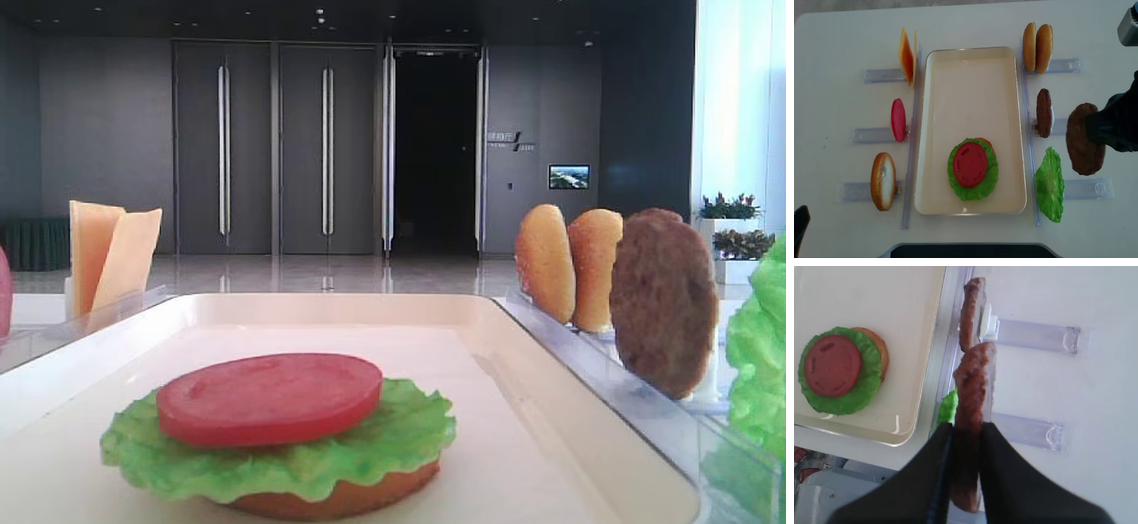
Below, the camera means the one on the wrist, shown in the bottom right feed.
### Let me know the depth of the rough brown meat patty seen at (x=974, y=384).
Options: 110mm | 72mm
110mm

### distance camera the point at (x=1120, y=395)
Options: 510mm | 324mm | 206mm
324mm

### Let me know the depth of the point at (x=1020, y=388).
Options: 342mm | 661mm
342mm

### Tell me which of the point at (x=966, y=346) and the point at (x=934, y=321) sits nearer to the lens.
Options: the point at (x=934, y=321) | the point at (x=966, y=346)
the point at (x=966, y=346)

